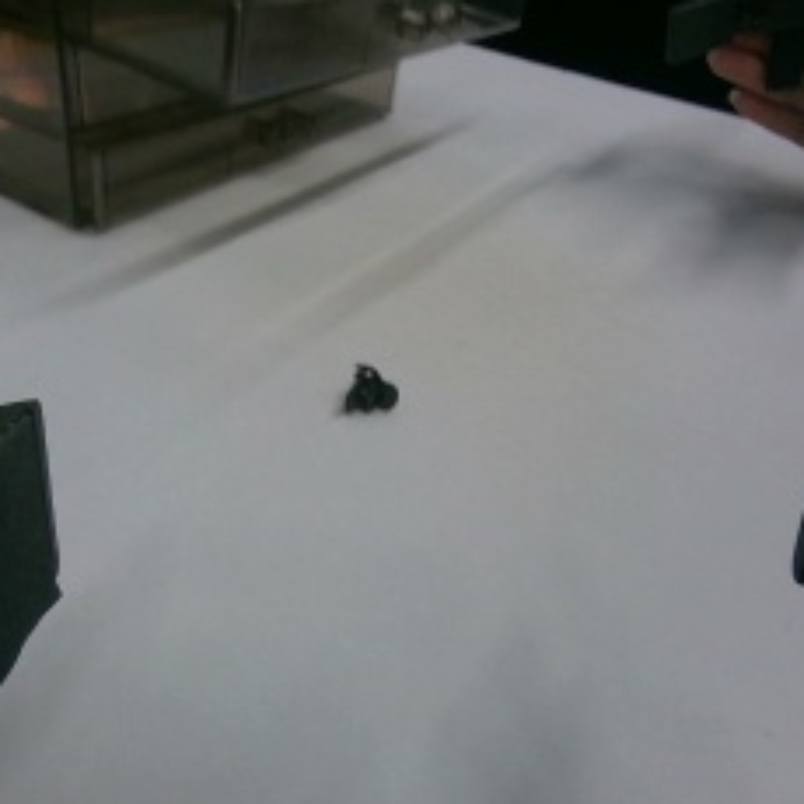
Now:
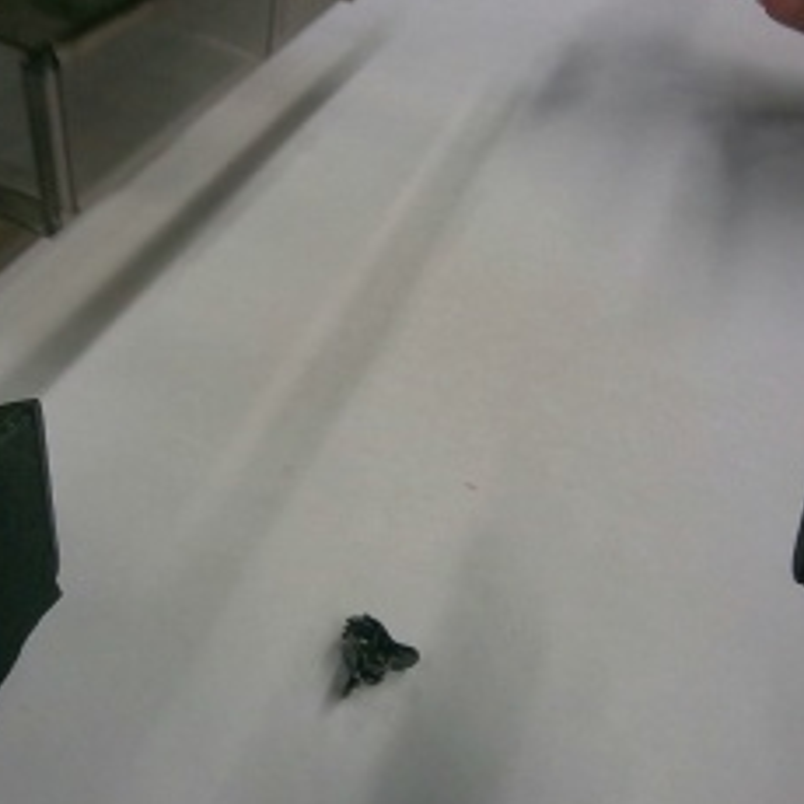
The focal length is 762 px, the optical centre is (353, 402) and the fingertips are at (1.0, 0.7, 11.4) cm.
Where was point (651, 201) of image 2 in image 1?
[652, 231]
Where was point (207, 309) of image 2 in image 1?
[302, 240]
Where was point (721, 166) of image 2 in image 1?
[717, 221]
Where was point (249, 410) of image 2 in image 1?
[315, 289]
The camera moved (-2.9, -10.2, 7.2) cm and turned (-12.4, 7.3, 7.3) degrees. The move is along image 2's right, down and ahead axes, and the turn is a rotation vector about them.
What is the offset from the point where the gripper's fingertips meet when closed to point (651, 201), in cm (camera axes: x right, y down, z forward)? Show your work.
Match in image 1: (652, 231)
Lens distortion: small
Without the rotation = (652, 231) rotated by (12.4, -7.3, -7.3) degrees = (528, 24)
Shift in y = 24 - 201 = -177 px
Pixels from centre = 24 - 402 = -378 px
Depth = (focal length · move down - pixels from centre · move ahead) / shift = (762 · (-10.2) - (-378) · 7.2) / (-177) = (-7772.4 - (-2721.6)) / (-177) = -5050.8 / (-177) = 28.5 cm
Right of the camera = (x - centre x) · depth / focal length = (651 - 353) · 28.5 / 762 = 11.1 cm
Down from the camera = (y - centre y) · depth / focal length = (201 - 402) · 28.5 / 762 = -7.5 cm
From the fingertips = (right, down, depth) - fingertips = (11.1, -7.5, 28.5) - (1.0, 0.7, 11.4) = (10.1, -8.2, 17.1) cm
Would the fingertips close on that exact spot? no
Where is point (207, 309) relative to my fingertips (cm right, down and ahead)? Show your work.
Match in image 1: (302, 240)
Lens distortion: small
Without the rotation = (302, 240) rotated by (12.4, -7.3, -7.3) degrees = (162, 67)
Shift in y = 67 - 309 = -242 px
Pixels from centre = 67 - 402 = -335 px
Depth = (focal length · move down - pixels from centre · move ahead) / shift = (762 · (-10.2) - (-335) · 7.2) / (-242) = (-7772.4 - (-2412)) / (-242) = -5360.4 / (-242) = 22.2 cm
Right of the camera = (x - centre x) · depth / focal length = (207 - 353) · 22.2 / 762 = -4.3 cm
Down from the camera = (y - centre y) · depth / focal length = (309 - 402) · 22.2 / 762 = -2.7 cm
From the fingertips = (right, down, depth) - fingertips = (-4.3, -2.7, 22.2) - (1.0, 0.7, 11.4) = (-5.3, -3.4, 10.8) cm
Would the fingertips close on that exact spot? no
